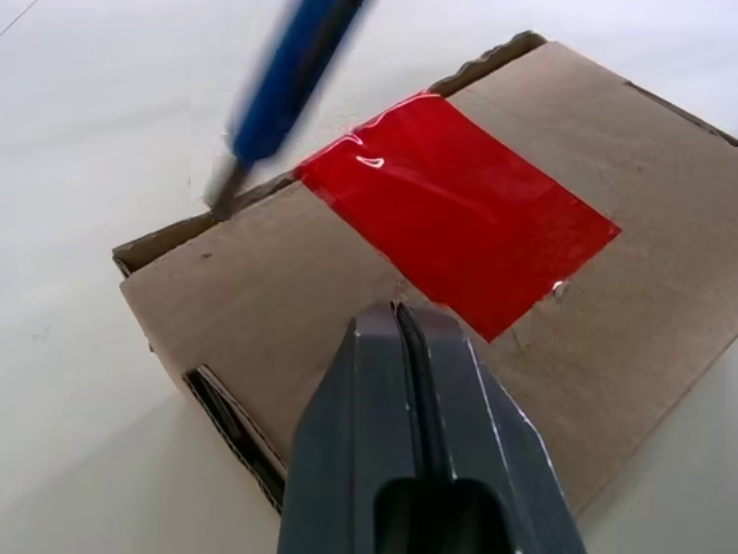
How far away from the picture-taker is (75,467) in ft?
0.427

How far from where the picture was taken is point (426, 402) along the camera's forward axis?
0.207 feet

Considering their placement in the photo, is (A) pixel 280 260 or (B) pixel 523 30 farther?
(B) pixel 523 30

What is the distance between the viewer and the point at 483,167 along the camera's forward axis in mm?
131

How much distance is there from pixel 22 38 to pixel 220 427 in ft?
0.808

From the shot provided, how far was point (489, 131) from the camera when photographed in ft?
0.454

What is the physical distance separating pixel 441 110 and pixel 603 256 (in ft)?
0.189

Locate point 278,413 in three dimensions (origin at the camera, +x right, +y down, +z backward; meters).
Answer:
(-0.016, 0.024, -0.092)

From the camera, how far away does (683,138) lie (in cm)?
13.8

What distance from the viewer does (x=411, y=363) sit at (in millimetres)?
69

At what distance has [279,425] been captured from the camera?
9.1 centimetres

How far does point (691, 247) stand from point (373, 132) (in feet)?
0.263

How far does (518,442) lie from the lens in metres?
0.062

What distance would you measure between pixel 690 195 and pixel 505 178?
0.045 m

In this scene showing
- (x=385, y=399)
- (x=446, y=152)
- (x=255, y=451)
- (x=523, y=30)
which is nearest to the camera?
(x=385, y=399)

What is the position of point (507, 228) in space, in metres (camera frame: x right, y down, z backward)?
(0.032, -0.011, -0.121)

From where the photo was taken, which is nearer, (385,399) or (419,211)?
(385,399)

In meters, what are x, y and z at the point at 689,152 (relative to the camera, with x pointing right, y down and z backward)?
(0.082, -0.032, -0.135)

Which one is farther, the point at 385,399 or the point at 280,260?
the point at 280,260

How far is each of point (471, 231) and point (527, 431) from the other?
62 mm

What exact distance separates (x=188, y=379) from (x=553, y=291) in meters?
0.076

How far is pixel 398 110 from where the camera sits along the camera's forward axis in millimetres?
143

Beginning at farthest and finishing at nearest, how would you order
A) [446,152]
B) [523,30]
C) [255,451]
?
[523,30], [446,152], [255,451]
